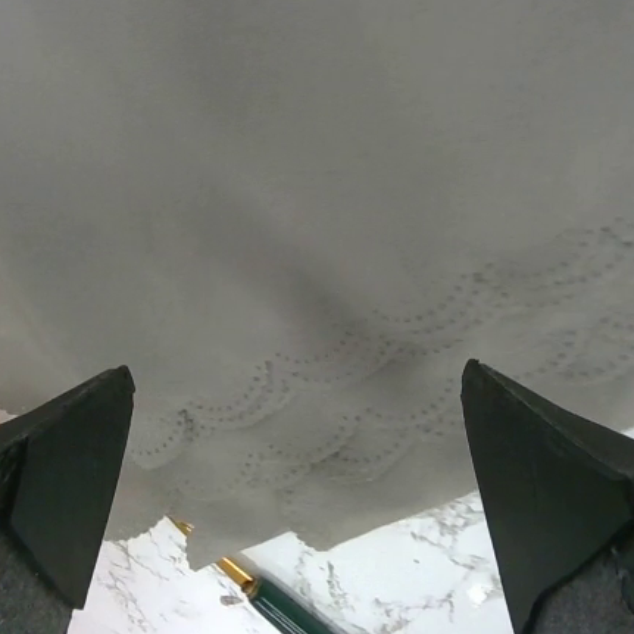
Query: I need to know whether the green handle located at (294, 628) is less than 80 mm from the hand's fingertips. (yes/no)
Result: No.
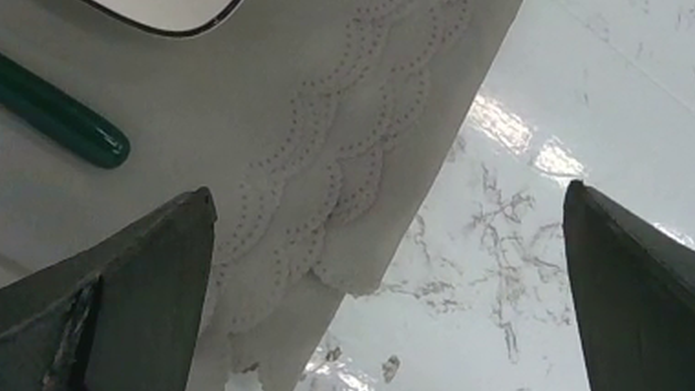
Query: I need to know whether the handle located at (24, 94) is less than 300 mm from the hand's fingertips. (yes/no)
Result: Yes.
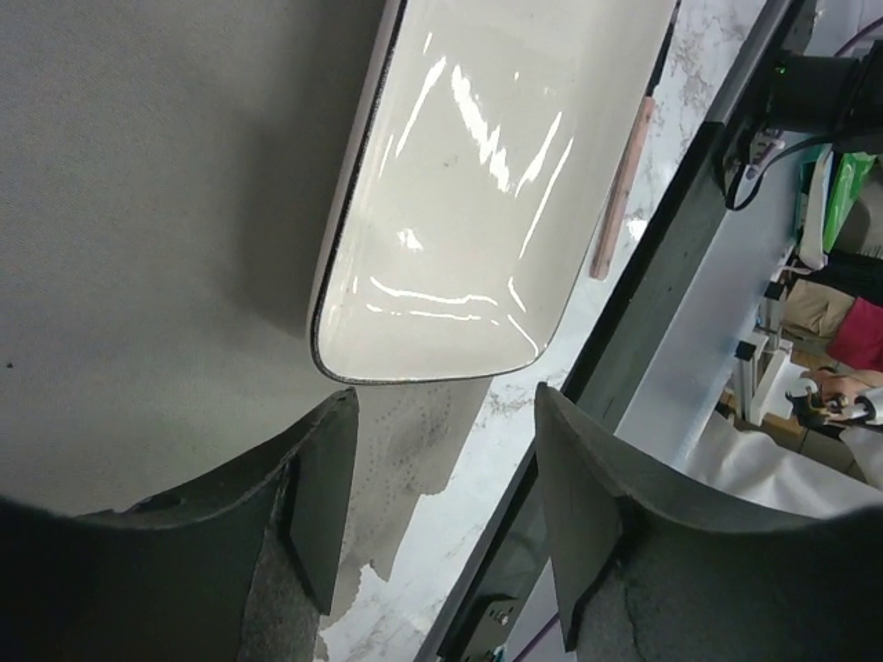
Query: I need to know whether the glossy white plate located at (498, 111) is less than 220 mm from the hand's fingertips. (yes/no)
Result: Yes.
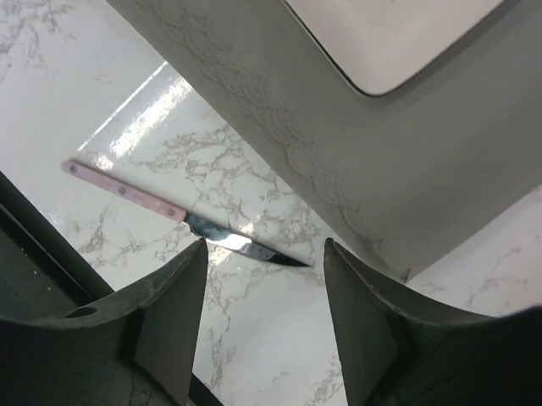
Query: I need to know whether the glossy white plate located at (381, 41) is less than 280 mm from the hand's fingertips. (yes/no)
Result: Yes.
